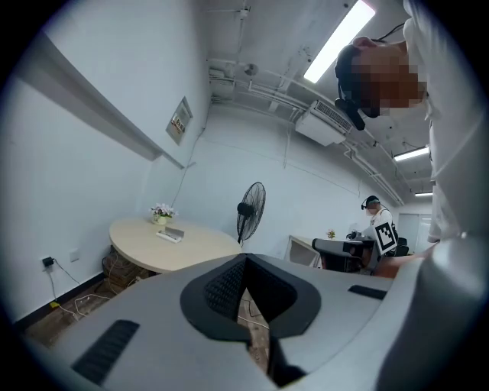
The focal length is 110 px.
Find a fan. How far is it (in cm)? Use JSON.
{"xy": [250, 208], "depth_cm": 152.3}
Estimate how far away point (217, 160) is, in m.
2.08
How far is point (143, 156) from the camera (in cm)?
100.8
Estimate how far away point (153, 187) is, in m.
1.26
